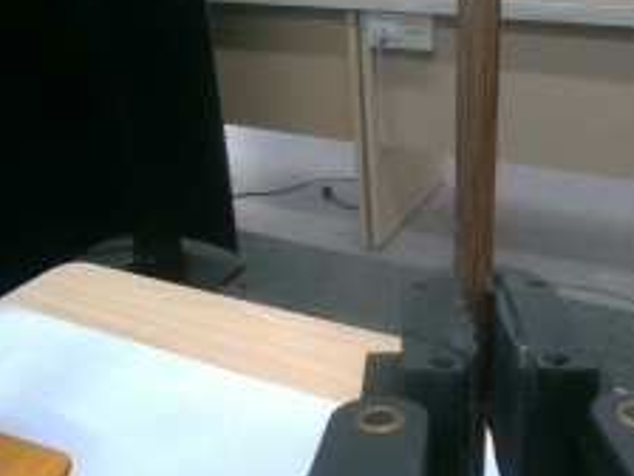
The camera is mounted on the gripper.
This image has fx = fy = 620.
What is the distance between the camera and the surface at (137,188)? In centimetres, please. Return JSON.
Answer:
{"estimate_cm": 160.9}
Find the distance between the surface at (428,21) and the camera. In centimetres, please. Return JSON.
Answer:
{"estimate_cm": 148.5}
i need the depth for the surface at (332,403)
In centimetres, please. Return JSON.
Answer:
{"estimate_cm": 38.1}
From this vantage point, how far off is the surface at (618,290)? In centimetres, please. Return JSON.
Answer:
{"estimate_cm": 158.2}
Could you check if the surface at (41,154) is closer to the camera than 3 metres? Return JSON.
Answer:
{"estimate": true}
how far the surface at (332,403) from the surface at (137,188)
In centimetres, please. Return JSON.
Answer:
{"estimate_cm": 132.3}
